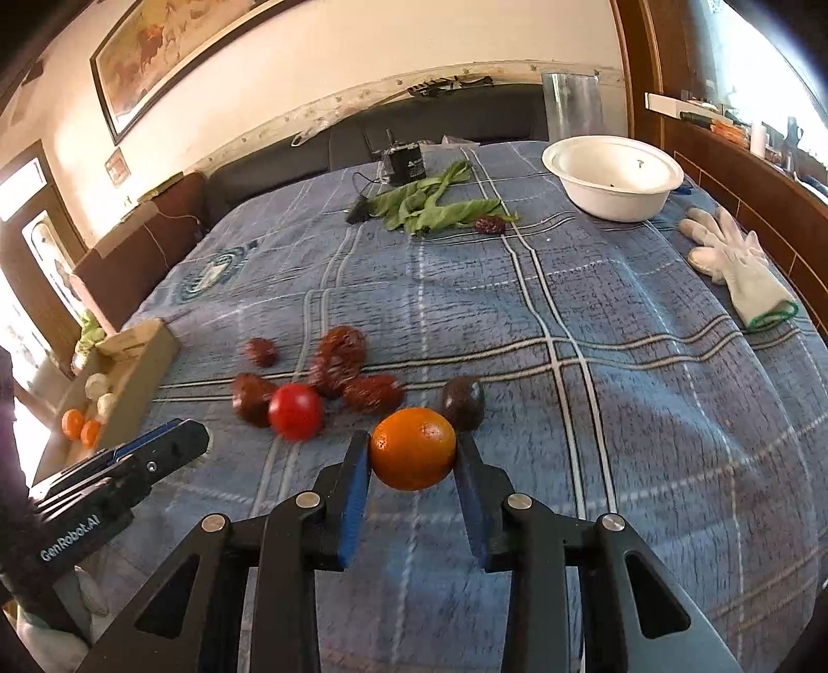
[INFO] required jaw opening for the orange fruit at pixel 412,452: 3 centimeters
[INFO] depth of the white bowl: 25 centimeters
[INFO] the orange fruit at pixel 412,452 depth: 10 centimeters
